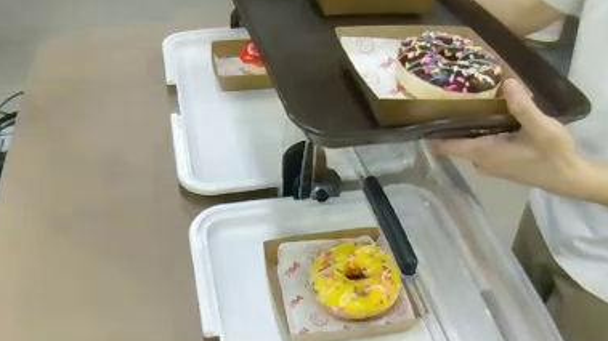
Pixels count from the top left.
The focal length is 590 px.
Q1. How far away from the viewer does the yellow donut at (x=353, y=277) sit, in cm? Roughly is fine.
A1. 60 cm.

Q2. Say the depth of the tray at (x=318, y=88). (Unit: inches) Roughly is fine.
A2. About 19 in from the camera.

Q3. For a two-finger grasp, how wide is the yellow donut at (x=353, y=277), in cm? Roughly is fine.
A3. I'd put it at 9 cm.

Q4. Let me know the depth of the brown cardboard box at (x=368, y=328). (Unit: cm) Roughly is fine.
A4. Close to 56 cm.

